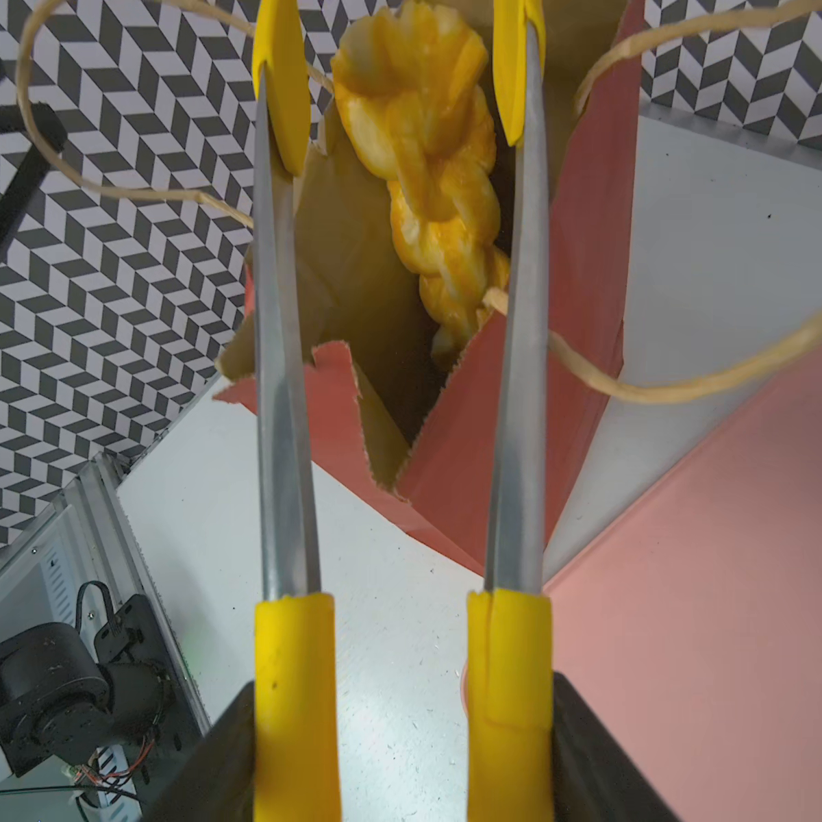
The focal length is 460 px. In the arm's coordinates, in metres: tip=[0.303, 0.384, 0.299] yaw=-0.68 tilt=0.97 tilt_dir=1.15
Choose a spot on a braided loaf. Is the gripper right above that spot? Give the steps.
Braided loaf: pixel (411, 61)
Spot straight below the gripper: (389, 691)
Error right in the image ≈ 0.013 m
Error up in the image ≈ 0.203 m
Image right, in the arm's axes = (cos(yaw), sin(yaw)) = (cos(-0.68), sin(-0.68)) = (0.778, -0.629)
Image up, in the arm's axes = (-sin(yaw), cos(yaw)) = (0.629, 0.778)
Move = error right × image right + error up × image up = 0.013 × (0.778, -0.629) + 0.203 × (0.629, 0.778) = (0.138, 0.150) m
New position = tip + move = (0.303, 0.384) + (0.138, 0.150) = (0.441, 0.534) m
Length of the move = √(0.138² + 0.150²) = 0.204 m
Lined up (within 0.02 m)? 0.204 ≥ 0.02, so no
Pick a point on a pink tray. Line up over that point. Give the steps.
Pink tray: pixel (776, 614)
Spot straight below the gripper: (389, 691)
Error right in the image ≈ 0.164 m
Error up in the image ≈ 0.034 m
Image right, in the arm's axes = (cos(yaw), sin(yaw)) = (cos(-0.68), sin(-0.68)) = (0.778, -0.629)
Image up, in the arm's axes = (-sin(yaw), cos(yaw)) = (0.629, 0.778)
Move = error right × image right + error up × image up = 0.164 × (0.778, -0.629) + 0.034 × (0.629, 0.778) = (0.149, -0.077) m
New position = tip + move = (0.303, 0.384) + (0.149, -0.077) = (0.452, 0.307) m
Length of the move = √(0.149² + (-0.077)²) = 0.168 m
Lined up before the move (within 0.02 m)? 0.168 ≥ 0.02, so no
